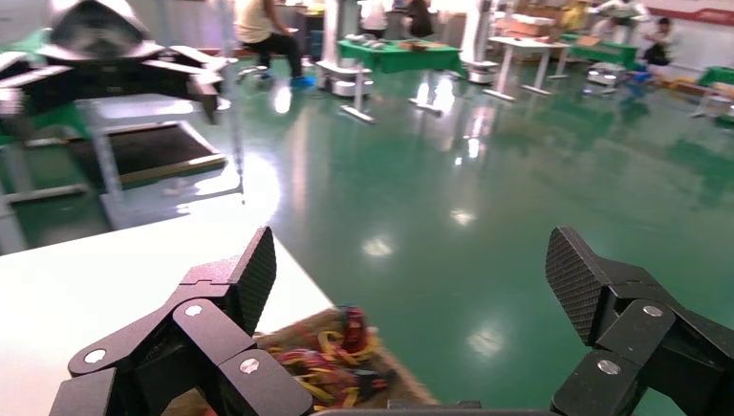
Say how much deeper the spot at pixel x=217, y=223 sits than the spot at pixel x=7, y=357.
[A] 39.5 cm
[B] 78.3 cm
A
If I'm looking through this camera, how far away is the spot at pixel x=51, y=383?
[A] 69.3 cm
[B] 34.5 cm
A
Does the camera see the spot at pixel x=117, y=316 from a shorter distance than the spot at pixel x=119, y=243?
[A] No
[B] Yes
B
